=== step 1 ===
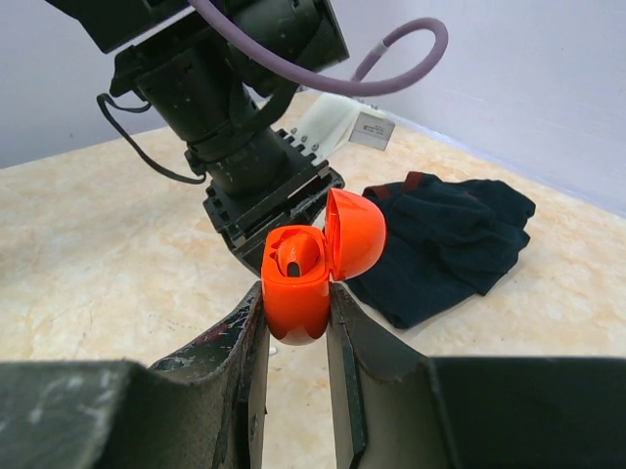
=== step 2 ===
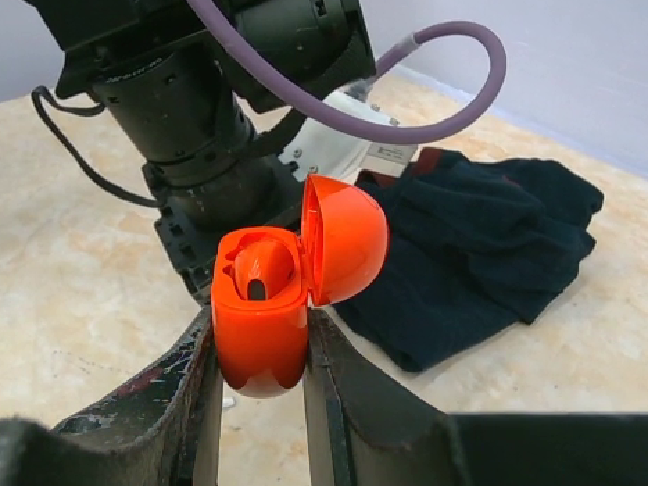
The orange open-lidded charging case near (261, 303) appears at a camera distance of 11 cm.
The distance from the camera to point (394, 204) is 42 cm.
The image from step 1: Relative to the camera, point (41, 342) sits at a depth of 35 cm.
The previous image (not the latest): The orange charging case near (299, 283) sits 11 cm from the camera.
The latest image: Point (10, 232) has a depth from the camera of 45 cm.
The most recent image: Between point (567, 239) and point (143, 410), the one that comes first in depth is point (143, 410).
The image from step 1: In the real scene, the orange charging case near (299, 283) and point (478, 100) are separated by 66 cm, point to point.
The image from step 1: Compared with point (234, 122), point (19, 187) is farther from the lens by 31 cm.
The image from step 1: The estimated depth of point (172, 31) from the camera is 21 cm.
